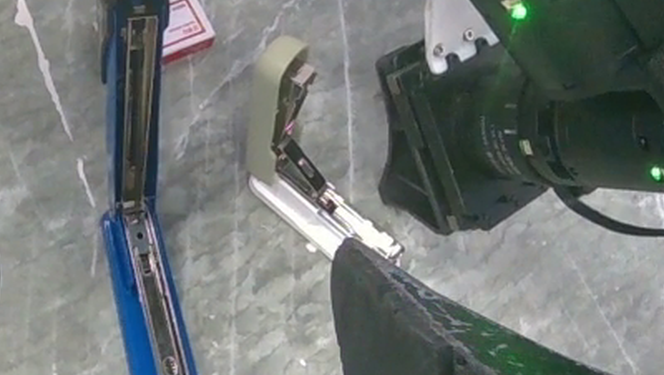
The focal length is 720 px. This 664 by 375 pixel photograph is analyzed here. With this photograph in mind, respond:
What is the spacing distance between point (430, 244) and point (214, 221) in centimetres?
13.9

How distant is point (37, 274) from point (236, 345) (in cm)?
11.9

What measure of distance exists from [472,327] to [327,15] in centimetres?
41.9

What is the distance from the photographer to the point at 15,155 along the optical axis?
391mm

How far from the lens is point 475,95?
357 millimetres

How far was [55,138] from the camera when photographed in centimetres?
40.2

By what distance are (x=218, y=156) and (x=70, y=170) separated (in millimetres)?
90

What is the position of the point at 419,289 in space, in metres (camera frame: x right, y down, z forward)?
(0.013, 0.016, 0.118)

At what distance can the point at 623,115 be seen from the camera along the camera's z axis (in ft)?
0.958

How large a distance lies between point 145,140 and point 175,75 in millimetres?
109

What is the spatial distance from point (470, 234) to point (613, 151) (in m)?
0.192

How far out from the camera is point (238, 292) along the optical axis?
0.417m

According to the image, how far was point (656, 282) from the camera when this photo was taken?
52.7 centimetres

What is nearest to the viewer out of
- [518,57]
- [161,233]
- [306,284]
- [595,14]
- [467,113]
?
[595,14]

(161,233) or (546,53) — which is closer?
(546,53)

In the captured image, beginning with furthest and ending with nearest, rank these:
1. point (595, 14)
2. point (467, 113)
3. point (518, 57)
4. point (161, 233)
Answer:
1. point (161, 233)
2. point (467, 113)
3. point (518, 57)
4. point (595, 14)

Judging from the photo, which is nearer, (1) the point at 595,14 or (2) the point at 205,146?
(1) the point at 595,14

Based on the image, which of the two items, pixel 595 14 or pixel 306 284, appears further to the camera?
pixel 306 284

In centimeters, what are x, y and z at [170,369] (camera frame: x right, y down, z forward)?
(-8.4, 9.4, 36.5)

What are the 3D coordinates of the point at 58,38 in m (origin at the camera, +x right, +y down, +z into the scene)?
(-0.169, -0.092, 0.421)

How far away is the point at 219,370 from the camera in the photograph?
1.314 ft

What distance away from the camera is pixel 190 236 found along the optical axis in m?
0.416

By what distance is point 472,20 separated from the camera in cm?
36.3
